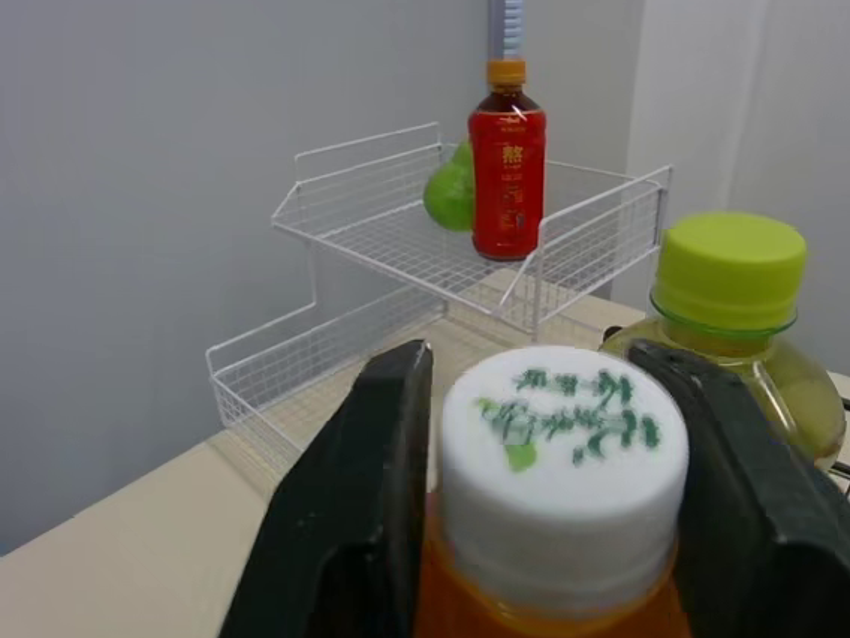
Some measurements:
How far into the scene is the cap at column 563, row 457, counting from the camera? It's about 66 millimeters away.
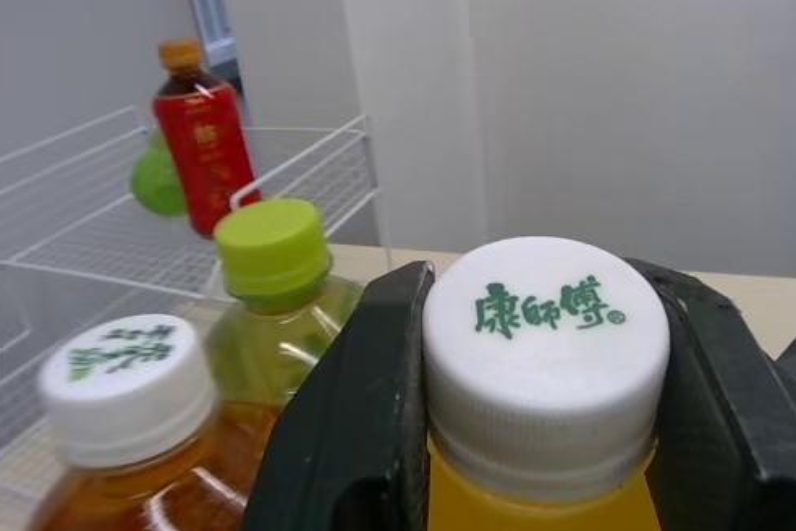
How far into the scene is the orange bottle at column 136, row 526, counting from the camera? It's about 139 millimeters away.
